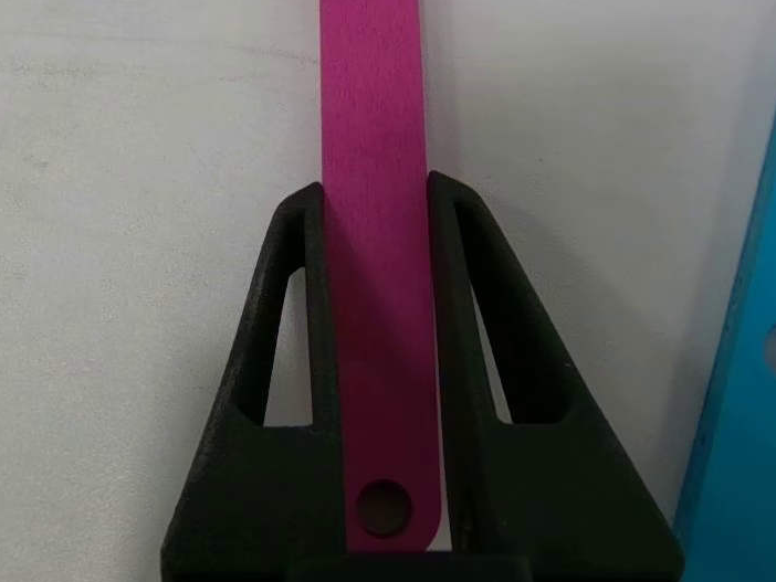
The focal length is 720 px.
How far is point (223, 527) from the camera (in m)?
0.075
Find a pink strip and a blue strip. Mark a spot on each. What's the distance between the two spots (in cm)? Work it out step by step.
Pink strip: pixel (370, 31), depth ≈ 12.9 cm
Blue strip: pixel (753, 506), depth ≈ 10.6 cm
Gap across the image ≈ 9.5 cm
Depth gap = 12.9 − 10.6 = 2.3 cm
Straight-line distance = √(gap across the image² + depth gap²) = √(9.5² + 2.3²) = 9.8 cm
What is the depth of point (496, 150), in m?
0.130
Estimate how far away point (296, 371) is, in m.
0.126
